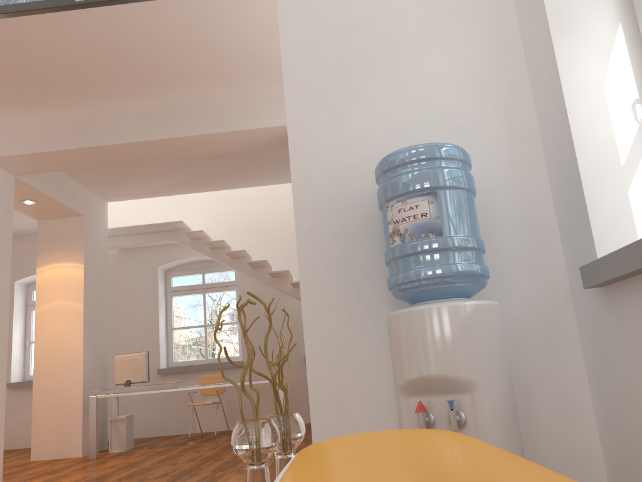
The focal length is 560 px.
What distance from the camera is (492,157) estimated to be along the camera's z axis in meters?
2.46

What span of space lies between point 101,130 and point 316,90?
3.46 meters

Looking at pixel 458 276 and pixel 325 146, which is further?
pixel 325 146

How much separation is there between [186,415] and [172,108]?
5.10 m

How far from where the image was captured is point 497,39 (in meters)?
2.58

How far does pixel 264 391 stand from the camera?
336 inches

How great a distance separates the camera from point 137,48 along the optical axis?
4512 mm

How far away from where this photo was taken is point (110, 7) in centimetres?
401

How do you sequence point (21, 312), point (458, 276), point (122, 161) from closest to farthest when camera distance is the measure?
point (458, 276)
point (122, 161)
point (21, 312)

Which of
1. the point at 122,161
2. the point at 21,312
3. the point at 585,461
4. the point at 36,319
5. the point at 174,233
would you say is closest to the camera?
the point at 585,461

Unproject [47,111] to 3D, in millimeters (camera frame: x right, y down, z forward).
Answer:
(-2636, -1250, 5367)

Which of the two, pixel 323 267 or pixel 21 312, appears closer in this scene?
pixel 323 267

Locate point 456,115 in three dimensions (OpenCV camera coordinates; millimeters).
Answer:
(611, -568, 2513)

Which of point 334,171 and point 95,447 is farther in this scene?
point 95,447

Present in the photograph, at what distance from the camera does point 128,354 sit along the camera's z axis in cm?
697

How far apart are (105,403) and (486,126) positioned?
6605 mm

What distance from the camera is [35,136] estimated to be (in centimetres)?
535

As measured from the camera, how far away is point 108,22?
417cm

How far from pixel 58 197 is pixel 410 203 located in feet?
19.2

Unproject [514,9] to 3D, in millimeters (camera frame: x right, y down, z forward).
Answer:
(909, -1086, 2614)

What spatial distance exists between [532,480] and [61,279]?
25.4 ft

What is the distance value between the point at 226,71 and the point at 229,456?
12.0ft

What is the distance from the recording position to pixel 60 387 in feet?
22.4
